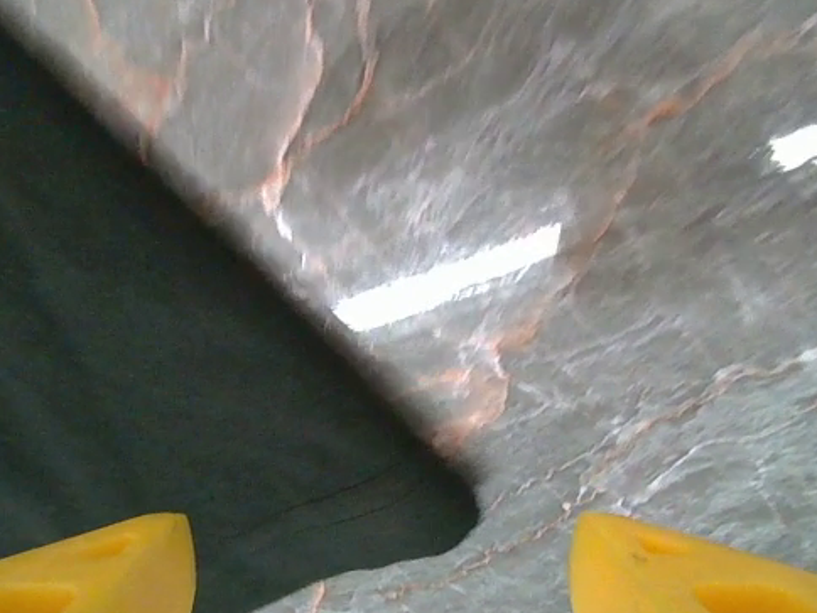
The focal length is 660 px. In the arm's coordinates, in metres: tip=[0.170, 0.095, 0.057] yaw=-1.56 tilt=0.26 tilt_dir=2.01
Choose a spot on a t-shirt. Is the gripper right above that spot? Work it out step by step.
T-shirt: pixel (389, 504)
Going straight down, the gripper lands at: (435, 348)
Offset right in the picture ≈ -0.008 m
Offset up in the picture ≈ -0.044 m
Picture right, in the arm's axes = (cos(yaw), sin(yaw)) = (cos(-1.56), sin(-1.56)) = (0.011, -1.000)
Picture up, in the arm's axes = (-sin(yaw), cos(yaw)) = (1.000, 0.011)
Move = offset right × picture right + offset up × picture up = -0.008 × (0.011, -1.000) + (-0.044) × (1.000, 0.011) = (-0.044, 0.008) m
Goal = tip + move = (0.170, 0.095) + (-0.044, 0.008) = (0.126, 0.103) m
Distance to move = √((-0.044)² + 0.008²) = 0.045 m
Lined up (within 0.02 m)? 0.045 ≥ 0.02, so no
